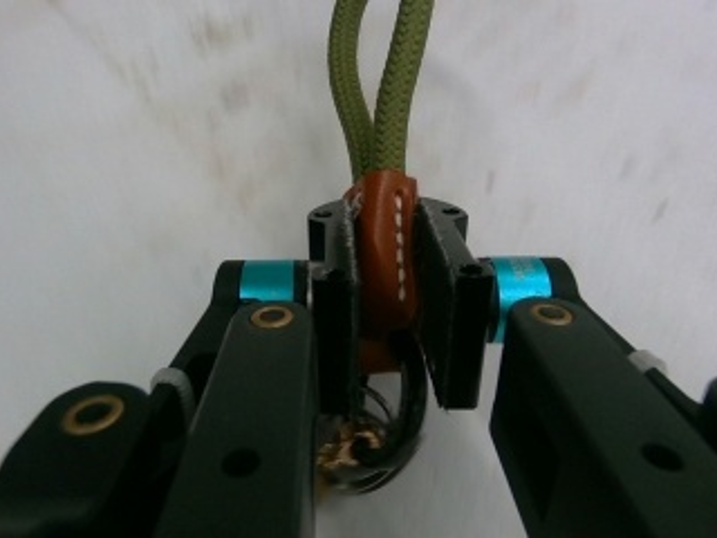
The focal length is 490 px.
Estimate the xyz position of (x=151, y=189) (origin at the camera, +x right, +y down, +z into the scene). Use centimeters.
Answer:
(-6.1, -2.3, 14.1)

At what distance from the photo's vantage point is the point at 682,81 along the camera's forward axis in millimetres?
149

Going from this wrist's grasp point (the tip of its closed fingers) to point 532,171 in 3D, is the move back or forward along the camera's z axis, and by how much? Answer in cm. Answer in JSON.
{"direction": "forward", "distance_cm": 2.5}

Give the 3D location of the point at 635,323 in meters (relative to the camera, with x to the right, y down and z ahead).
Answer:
(0.067, 0.013, 0.119)

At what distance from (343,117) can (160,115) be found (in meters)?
0.071

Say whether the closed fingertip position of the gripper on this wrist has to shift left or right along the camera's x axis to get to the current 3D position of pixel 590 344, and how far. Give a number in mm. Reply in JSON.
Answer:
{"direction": "right", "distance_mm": 27}

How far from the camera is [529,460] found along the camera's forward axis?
69mm

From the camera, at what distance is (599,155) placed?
0.139 metres

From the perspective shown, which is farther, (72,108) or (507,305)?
(72,108)

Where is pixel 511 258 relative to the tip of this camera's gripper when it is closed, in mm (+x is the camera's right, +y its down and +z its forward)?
(23, -8, -22)

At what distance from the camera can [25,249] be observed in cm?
13.4

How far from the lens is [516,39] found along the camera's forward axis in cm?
15.9

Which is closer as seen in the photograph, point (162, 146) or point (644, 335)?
point (644, 335)

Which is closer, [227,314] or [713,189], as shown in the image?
[227,314]

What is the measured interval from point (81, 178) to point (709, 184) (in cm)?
17.9

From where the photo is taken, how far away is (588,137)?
14.2cm

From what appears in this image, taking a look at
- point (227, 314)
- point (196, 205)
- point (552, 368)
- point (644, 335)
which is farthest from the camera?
point (196, 205)

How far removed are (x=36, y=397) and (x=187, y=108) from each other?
93 millimetres

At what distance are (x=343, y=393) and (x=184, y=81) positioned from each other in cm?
12.4

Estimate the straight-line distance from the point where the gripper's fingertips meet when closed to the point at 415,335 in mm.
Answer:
15

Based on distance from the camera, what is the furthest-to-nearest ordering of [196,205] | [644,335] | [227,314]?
[196,205]
[644,335]
[227,314]

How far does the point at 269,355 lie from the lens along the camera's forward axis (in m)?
0.066

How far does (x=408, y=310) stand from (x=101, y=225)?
94 millimetres

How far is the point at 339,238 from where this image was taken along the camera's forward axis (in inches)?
3.68

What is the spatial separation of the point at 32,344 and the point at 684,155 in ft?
0.600

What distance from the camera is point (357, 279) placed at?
0.085 meters

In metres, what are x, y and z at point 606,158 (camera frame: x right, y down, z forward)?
(0.070, -0.031, 0.138)
